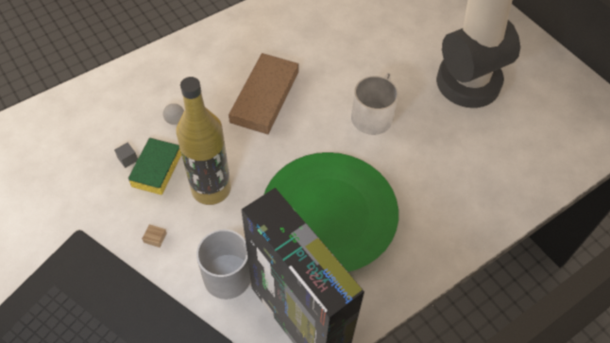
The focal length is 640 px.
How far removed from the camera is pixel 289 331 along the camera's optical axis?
1032 mm

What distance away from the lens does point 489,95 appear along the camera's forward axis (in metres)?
1.30

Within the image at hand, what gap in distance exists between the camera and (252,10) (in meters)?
1.47

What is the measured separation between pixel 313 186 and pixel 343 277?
411 millimetres

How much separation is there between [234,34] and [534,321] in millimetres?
1048

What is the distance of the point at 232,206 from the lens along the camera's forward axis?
1.19m

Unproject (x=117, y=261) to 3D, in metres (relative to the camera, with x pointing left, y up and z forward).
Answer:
(0.324, -0.155, 1.119)

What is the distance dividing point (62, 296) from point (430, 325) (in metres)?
1.03

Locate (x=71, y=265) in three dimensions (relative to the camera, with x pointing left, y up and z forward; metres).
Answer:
(0.402, -0.162, 1.113)

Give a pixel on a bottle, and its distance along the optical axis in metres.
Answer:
[202, 146], 1.037 metres

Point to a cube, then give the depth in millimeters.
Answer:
[126, 155], 1215 millimeters

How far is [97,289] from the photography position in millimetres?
1091

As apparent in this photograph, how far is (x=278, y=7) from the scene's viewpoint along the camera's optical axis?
4.844 ft

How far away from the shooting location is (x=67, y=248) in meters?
1.13

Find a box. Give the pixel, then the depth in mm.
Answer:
[263, 94], 1300 mm

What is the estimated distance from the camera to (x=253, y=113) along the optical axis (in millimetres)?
1273

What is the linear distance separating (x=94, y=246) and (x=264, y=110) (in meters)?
0.41

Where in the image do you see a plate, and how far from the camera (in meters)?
(341,204), 1.196 meters
